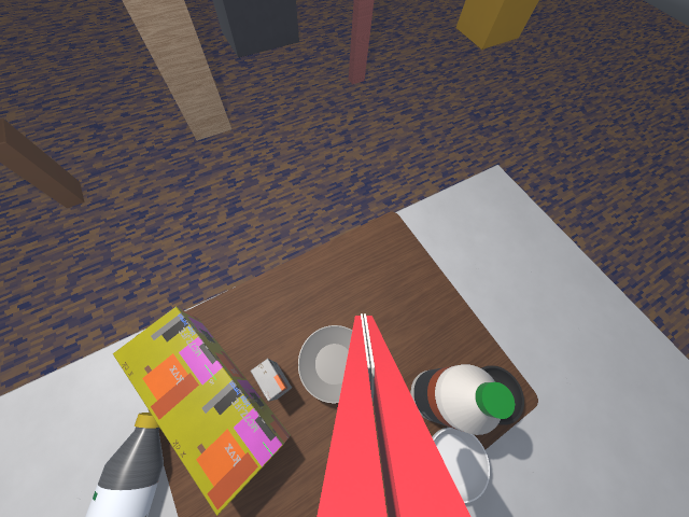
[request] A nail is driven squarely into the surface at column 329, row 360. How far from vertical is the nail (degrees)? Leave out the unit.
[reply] 0
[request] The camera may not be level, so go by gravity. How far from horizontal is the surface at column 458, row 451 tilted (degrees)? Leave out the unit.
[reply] 0
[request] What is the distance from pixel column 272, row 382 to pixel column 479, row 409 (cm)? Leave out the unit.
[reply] 22.8
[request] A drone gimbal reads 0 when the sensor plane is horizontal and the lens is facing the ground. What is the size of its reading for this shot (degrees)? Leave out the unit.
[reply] 25
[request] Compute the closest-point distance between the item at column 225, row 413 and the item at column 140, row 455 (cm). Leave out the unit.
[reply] 0.8
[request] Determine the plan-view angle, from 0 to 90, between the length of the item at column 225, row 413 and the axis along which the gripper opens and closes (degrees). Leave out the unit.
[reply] 46
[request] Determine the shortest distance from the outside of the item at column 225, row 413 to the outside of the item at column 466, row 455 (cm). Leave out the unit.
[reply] 17.8
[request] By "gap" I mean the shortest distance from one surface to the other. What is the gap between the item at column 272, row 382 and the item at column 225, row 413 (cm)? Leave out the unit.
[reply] 1.5
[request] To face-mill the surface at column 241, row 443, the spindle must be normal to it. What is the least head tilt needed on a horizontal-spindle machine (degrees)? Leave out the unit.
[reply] 90
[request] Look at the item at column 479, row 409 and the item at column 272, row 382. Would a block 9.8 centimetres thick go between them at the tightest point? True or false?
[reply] True.
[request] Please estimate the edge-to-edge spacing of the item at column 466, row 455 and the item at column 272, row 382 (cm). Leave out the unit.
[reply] 19.5
